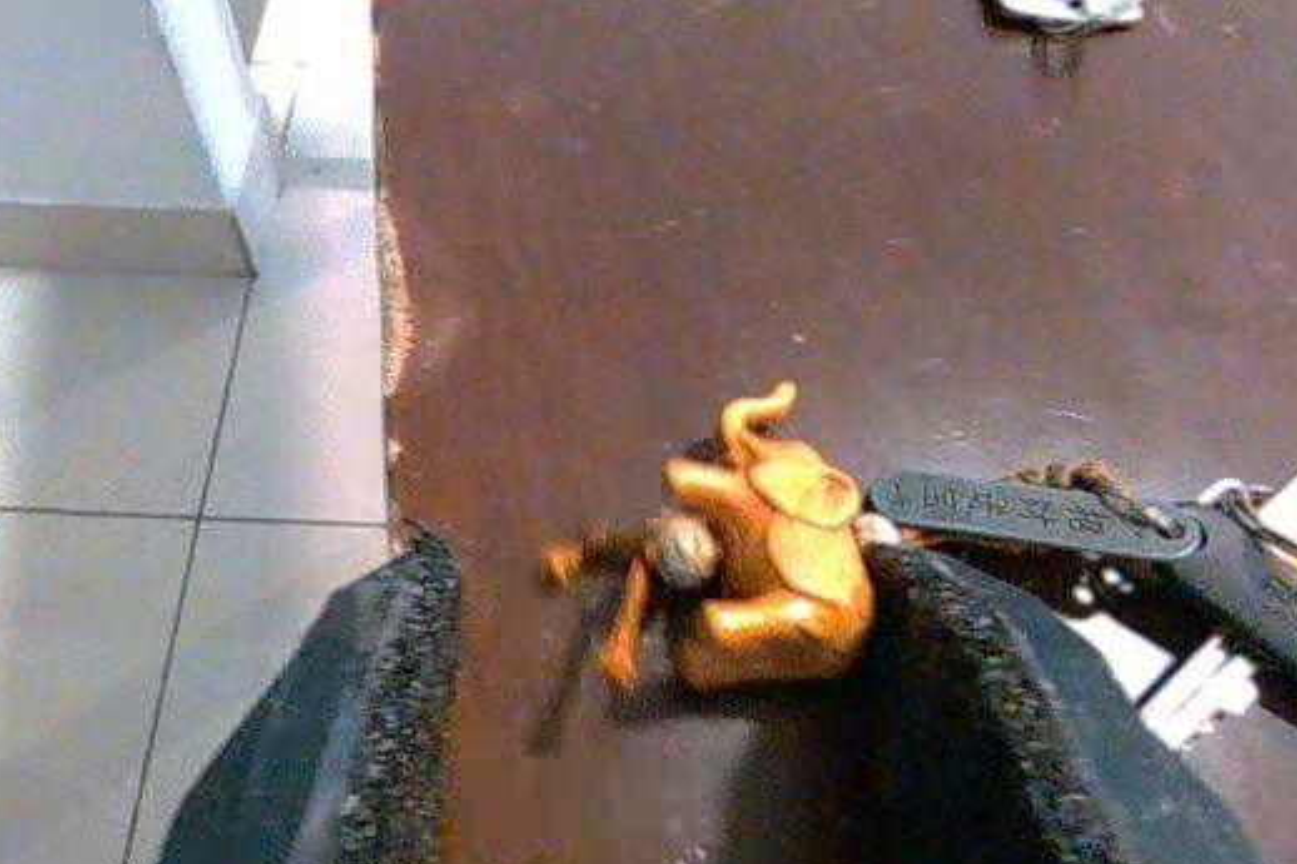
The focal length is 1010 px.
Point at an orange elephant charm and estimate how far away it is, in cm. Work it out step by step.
Pixel: (757, 539)
Edges: (666, 475), (793, 676)
Apparent size = sqrt((793 - 666)^2 + (676 - 475)^2) = 238 px
Actual size: about 2.5 cm
Distance from the camera = focal length * actual size / apparent size = 1010 * 2.5 / 238 = 10.6 cm
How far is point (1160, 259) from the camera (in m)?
0.137
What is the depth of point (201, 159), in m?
0.805
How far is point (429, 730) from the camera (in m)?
0.087
